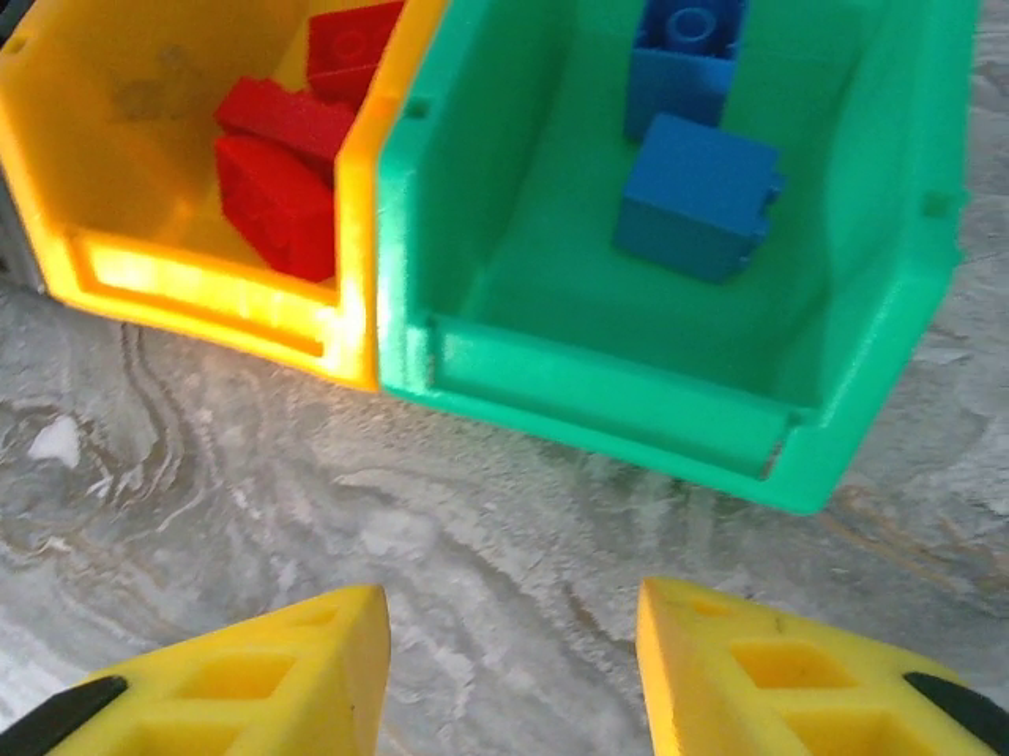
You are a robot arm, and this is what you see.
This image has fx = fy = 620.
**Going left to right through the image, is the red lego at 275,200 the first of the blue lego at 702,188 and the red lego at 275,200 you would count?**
yes

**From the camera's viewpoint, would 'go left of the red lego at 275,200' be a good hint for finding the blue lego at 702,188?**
no

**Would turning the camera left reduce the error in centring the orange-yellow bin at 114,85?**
yes

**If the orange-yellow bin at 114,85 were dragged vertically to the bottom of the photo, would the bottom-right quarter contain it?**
no

